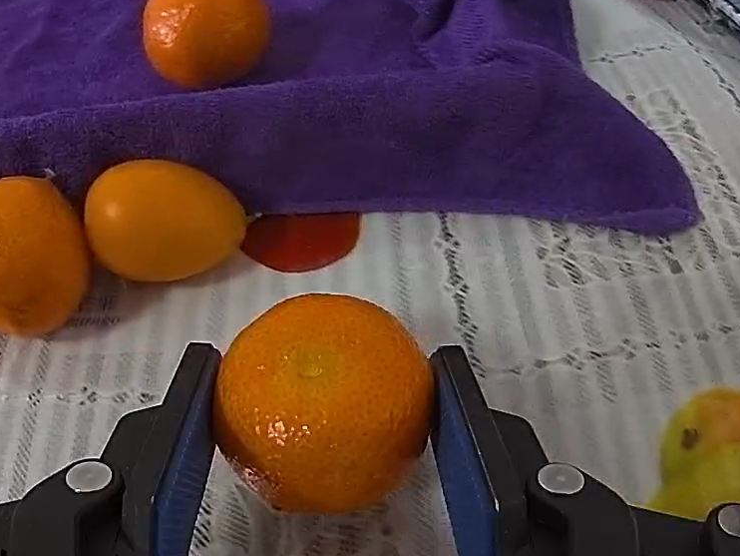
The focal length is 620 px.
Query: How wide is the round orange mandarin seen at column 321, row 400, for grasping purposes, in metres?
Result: I'd put it at 0.038m.
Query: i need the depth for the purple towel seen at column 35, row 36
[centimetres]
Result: Around 25.1cm.
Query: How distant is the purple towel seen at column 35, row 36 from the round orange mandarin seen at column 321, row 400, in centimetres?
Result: Around 23.0cm, point to point.
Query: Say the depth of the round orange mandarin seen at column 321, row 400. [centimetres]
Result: Its depth is about 9.6cm.
